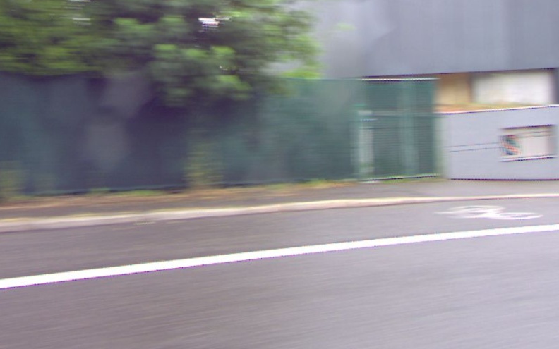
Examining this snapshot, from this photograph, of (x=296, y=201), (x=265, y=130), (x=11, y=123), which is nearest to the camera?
(x=11, y=123)

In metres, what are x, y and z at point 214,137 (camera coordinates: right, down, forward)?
(-1.03, -0.56, 11.08)

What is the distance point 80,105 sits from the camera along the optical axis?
967 cm

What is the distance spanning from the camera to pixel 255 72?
1127 centimetres

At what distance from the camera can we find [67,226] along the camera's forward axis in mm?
7753

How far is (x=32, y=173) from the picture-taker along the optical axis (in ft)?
30.4

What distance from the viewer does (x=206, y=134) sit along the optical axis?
10935 millimetres

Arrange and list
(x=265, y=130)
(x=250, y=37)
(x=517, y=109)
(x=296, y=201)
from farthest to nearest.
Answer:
(x=517, y=109)
(x=265, y=130)
(x=250, y=37)
(x=296, y=201)

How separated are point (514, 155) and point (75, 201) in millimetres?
8982

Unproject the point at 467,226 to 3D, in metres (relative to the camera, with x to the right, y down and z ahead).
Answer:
(2.13, 0.57, 8.92)

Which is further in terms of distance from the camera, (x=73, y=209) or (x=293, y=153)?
(x=293, y=153)

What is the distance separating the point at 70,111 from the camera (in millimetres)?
9626

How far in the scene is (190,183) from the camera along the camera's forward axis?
10766mm

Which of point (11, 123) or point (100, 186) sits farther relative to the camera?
point (100, 186)

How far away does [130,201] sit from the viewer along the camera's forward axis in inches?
354

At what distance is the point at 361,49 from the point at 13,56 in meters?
9.13

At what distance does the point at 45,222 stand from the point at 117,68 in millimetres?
2851

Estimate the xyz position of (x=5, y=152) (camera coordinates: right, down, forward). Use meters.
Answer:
(-3.71, -0.26, 9.02)

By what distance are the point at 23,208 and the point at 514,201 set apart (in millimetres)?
7207

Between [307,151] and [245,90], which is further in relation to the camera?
[307,151]

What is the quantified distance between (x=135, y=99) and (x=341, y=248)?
4.28 meters

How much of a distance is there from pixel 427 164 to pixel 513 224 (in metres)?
4.40

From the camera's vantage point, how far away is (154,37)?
979cm
